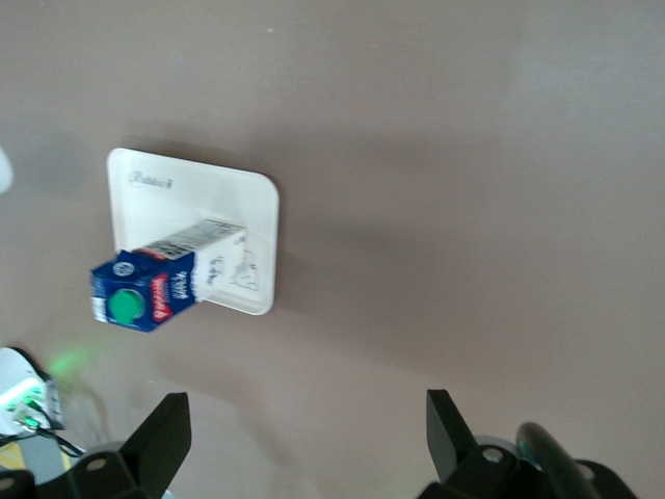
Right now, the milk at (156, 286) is 0.343 m from the gripper tips.
